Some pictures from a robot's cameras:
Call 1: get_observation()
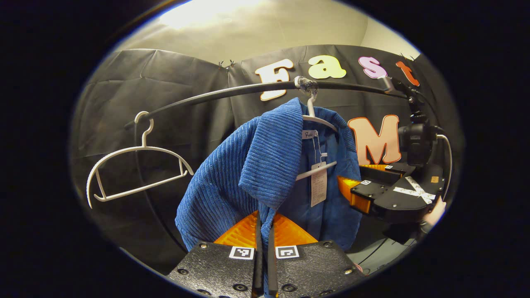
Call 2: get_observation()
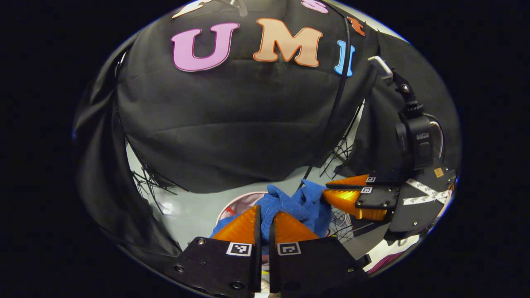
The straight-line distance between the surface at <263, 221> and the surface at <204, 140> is 614 mm.
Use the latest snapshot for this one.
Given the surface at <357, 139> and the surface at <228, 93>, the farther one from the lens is the surface at <357, 139>.
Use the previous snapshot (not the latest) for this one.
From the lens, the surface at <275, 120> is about 114 mm away.
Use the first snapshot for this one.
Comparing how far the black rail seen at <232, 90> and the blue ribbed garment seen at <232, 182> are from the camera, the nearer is the blue ribbed garment.
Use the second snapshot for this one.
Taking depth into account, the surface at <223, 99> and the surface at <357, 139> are 930 mm apart.
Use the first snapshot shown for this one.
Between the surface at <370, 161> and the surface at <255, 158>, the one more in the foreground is the surface at <255, 158>.
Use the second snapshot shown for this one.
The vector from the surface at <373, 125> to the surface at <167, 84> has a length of 1195 mm.
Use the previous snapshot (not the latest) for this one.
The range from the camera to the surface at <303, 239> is 77 mm.
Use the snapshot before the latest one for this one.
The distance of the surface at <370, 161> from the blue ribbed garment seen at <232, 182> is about 671 mm.
